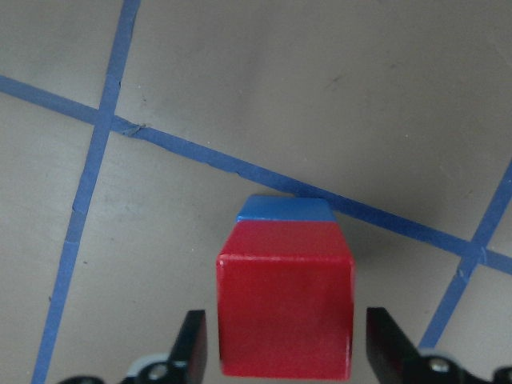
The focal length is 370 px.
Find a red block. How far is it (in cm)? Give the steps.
Location: (285, 272)
Opposite edges: (218, 298), (353, 301)
Apparent size = √((353 − 218)² + (301 − 298)²) = 135 px
Physical size ≈ 4.8 cm
Depth = focal length × physical size ÷ apparent size = 370 × 4.8 ÷ 135 = 13.2 cm
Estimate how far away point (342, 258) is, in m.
0.131
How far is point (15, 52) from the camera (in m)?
0.223
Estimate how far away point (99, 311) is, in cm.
25.2
